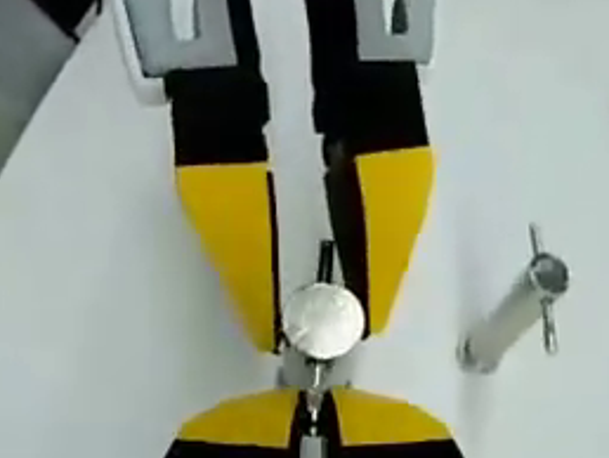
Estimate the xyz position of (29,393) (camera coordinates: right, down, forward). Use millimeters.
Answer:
(-102, 65, 162)

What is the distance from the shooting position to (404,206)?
0.390 feet

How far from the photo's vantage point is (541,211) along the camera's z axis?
0.214 metres

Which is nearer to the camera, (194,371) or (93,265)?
(194,371)

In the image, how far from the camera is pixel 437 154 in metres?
0.232

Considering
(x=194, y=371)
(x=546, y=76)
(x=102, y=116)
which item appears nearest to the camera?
(x=194, y=371)

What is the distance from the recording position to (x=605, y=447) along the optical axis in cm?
15.3

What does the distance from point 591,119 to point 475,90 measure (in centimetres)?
7.3

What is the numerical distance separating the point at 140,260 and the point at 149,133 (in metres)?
0.073

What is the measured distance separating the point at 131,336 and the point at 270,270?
94mm

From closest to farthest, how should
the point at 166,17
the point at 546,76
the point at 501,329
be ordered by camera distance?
the point at 166,17, the point at 501,329, the point at 546,76

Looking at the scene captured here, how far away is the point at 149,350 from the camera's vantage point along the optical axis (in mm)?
176

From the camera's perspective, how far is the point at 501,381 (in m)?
0.171

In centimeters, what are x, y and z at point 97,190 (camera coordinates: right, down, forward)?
(-9.5, -1.6, 21.6)

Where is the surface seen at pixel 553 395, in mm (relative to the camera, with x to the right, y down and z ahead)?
(94, 65, 167)

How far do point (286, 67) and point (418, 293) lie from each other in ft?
0.480

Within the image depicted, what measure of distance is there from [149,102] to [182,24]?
2.0 centimetres

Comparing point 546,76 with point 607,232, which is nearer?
point 607,232

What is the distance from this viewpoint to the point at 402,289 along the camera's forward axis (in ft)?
0.633

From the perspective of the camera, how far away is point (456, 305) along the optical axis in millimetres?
189

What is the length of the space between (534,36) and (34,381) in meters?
0.343

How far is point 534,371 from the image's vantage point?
0.565 ft

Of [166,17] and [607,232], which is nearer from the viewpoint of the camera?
[166,17]
